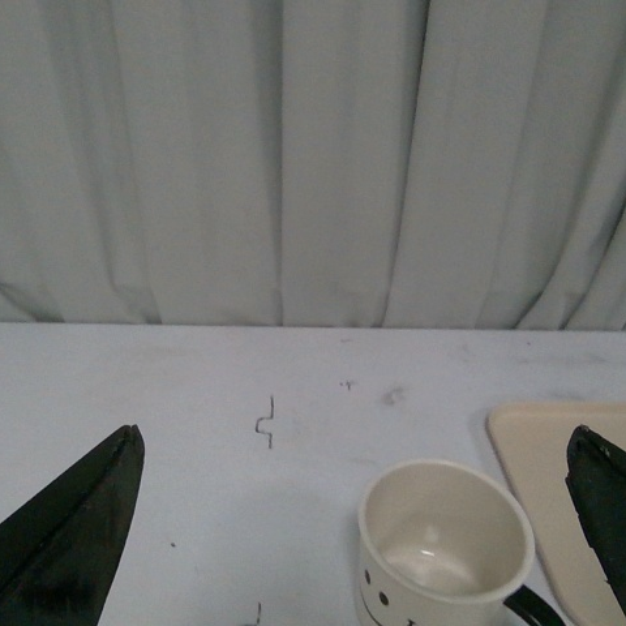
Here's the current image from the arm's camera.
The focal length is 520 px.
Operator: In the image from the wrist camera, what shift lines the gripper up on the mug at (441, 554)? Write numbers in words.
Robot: nine centimetres to the right, twenty-five centimetres down
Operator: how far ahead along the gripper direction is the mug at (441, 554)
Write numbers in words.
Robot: fifteen centimetres
